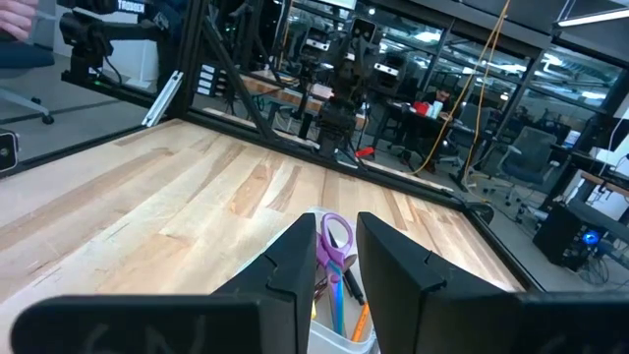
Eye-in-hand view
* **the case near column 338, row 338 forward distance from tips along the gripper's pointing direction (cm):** 10.0
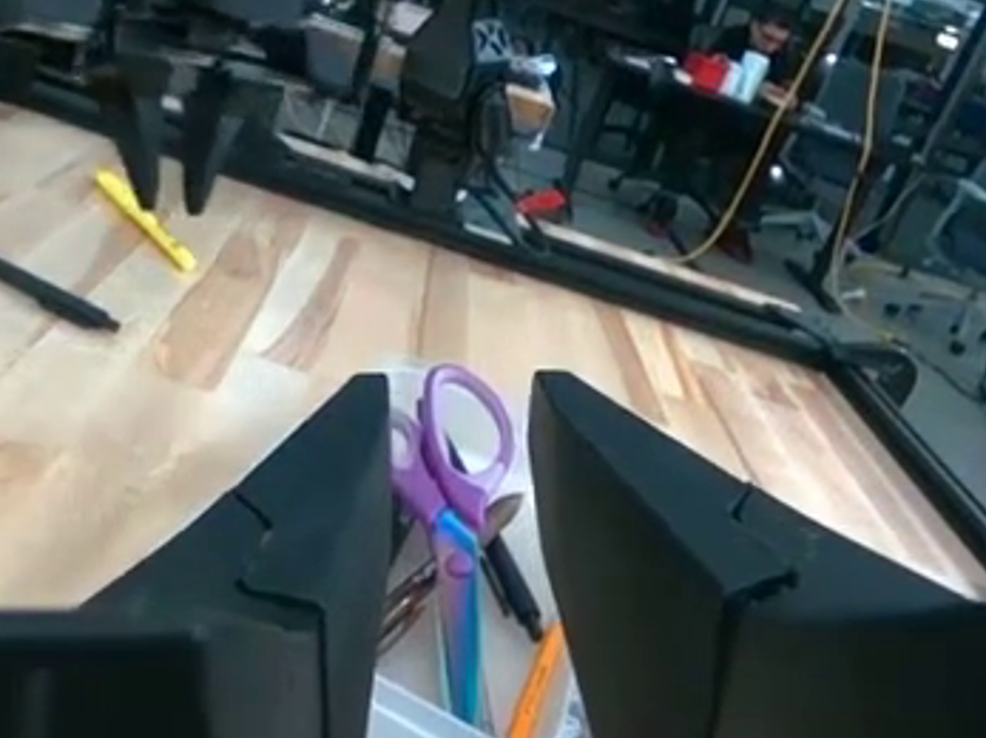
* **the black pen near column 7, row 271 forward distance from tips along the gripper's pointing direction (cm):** 35.6
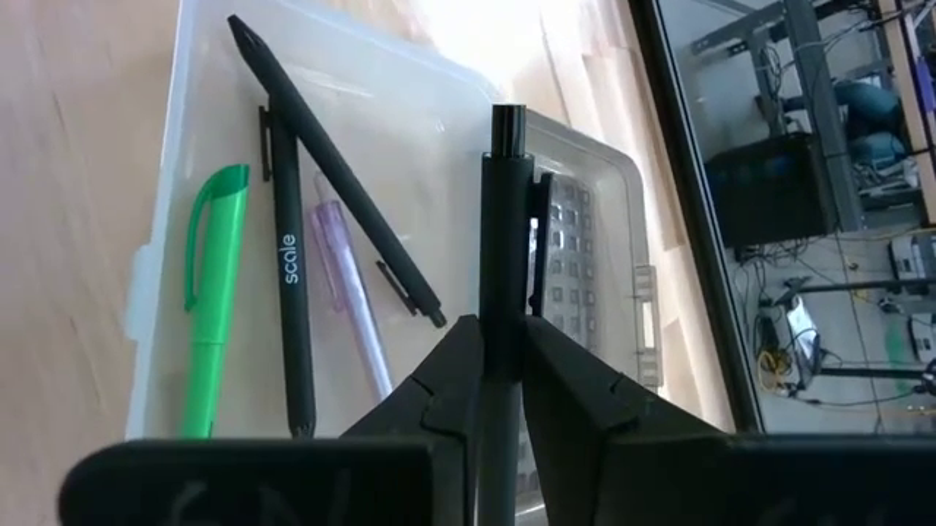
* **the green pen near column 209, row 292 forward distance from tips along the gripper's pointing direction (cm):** 4.8
